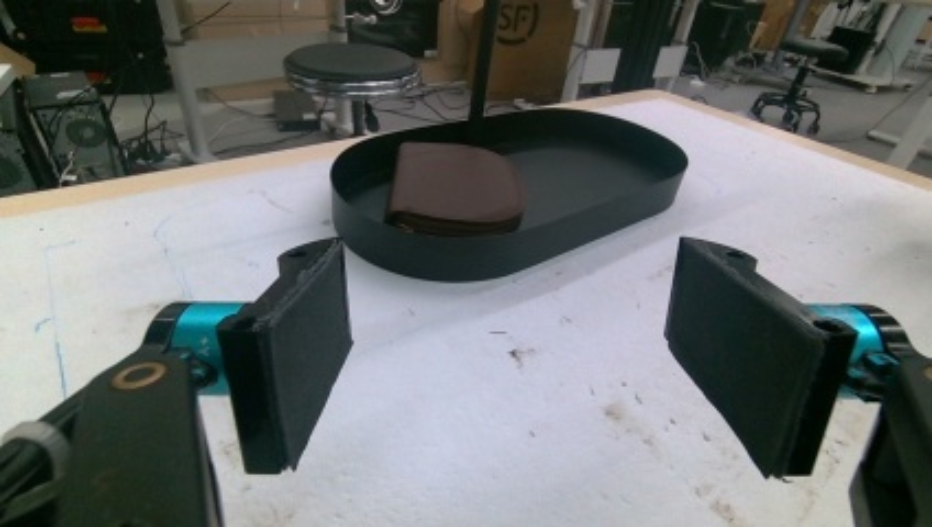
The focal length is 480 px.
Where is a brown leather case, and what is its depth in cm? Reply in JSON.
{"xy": [458, 187], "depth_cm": 30.0}
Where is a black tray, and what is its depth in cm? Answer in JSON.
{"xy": [601, 167], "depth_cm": 42.5}
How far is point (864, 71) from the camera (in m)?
3.85
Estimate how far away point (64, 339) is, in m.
0.21
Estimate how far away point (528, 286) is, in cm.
27.4
